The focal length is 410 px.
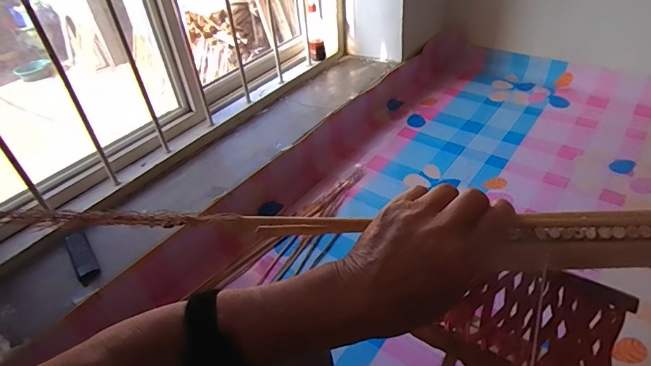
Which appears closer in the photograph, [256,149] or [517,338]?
[517,338]

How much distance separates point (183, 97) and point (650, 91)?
153.8cm

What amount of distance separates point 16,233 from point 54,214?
87 mm

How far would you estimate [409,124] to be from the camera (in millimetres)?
1490

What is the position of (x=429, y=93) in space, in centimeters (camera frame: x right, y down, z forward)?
(41.8, -35.7, 166.1)

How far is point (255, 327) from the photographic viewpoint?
0.883ft

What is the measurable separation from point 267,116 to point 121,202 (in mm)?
522

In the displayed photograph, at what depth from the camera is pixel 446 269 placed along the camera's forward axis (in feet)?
0.813

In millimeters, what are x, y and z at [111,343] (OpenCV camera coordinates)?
(-145, 109, 281)

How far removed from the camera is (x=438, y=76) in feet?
5.568

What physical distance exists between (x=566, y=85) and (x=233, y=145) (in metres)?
1.225

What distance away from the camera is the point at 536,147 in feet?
4.322

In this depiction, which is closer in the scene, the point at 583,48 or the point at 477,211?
the point at 477,211

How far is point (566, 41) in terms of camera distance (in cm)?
154.8

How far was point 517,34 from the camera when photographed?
165.2cm

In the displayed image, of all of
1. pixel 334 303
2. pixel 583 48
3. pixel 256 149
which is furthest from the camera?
pixel 583 48

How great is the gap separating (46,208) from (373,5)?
1204mm

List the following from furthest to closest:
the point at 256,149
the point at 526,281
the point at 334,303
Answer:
the point at 256,149
the point at 526,281
the point at 334,303

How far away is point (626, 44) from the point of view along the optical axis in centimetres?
145.5

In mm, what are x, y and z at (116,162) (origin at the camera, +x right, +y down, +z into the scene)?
(-574, -56, 1141)

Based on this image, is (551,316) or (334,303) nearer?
(334,303)

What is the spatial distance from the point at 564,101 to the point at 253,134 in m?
1.089

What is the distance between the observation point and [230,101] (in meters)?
1.401
